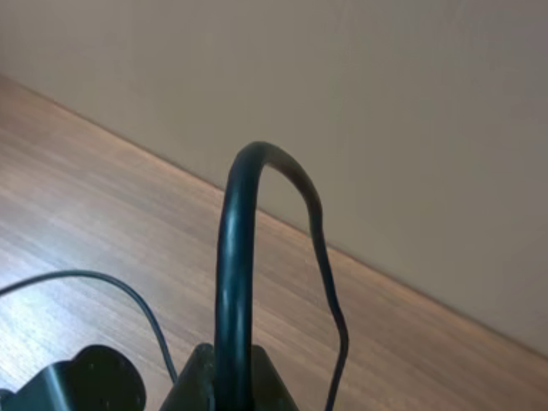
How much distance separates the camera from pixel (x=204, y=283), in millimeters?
Somewhere near 623 mm.
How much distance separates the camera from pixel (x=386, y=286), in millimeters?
Somewhere near 659 mm.
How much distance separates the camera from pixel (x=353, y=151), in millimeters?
Somewhere near 558 mm.
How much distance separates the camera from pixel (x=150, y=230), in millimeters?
Somewhere near 664 mm.
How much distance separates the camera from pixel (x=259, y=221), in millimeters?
Somewhere near 700 mm.
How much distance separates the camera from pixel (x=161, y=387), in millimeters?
Somewhere near 530 mm.
